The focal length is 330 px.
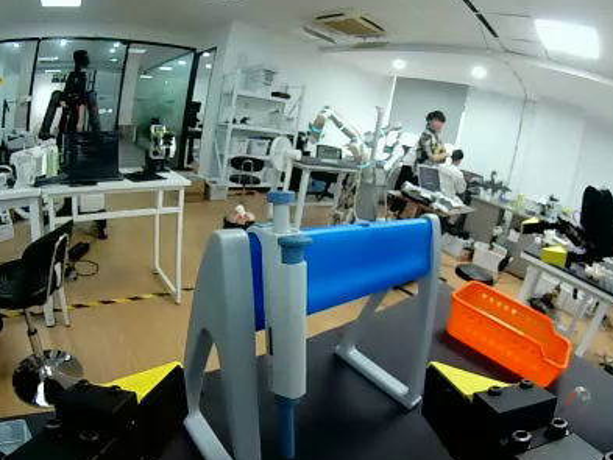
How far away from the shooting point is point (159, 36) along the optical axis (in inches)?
178.51

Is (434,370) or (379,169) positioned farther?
(379,169)

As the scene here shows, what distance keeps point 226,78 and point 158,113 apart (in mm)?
1665

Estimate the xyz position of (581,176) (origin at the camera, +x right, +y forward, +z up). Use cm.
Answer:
(401.8, 357.8, 84.3)

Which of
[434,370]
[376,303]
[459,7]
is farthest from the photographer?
[459,7]

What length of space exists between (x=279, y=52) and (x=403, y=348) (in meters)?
5.081

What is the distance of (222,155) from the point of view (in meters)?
4.512

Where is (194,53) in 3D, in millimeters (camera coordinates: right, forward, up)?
(-1996, 5119, 3200)

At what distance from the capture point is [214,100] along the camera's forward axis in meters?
4.508

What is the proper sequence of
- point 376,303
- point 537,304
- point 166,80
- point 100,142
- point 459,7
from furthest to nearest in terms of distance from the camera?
point 166,80, point 459,7, point 537,304, point 100,142, point 376,303

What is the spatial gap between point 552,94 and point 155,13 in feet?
19.097

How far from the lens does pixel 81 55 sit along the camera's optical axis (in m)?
2.084

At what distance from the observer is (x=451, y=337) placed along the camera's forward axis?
2.059 ft

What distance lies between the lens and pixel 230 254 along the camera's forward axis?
204 millimetres

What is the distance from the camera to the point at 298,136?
522.2cm

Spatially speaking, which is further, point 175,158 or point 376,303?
point 175,158

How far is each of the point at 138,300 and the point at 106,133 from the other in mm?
1016

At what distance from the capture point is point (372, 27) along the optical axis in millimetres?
3548

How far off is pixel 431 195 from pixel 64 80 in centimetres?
545.6

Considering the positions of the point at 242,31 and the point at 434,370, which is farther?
the point at 242,31

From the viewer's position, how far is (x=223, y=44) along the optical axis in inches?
168.13

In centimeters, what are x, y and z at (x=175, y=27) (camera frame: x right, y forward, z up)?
(-215.2, 445.6, 341.3)

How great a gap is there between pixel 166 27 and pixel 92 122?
329.9 centimetres
